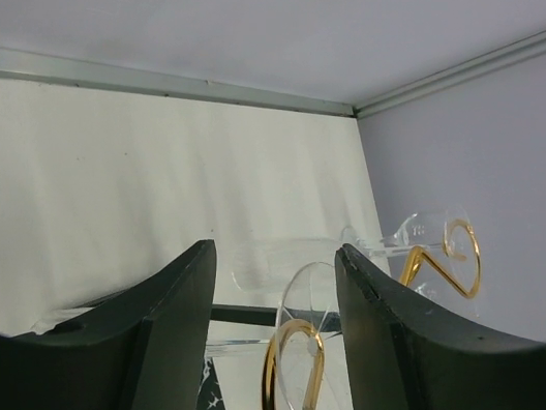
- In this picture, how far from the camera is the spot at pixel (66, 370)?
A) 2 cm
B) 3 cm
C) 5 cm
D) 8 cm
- C
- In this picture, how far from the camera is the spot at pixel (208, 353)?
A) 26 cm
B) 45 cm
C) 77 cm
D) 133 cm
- B
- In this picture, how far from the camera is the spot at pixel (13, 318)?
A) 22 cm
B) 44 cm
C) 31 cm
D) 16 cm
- C
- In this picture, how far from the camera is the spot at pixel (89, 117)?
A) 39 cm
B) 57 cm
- A
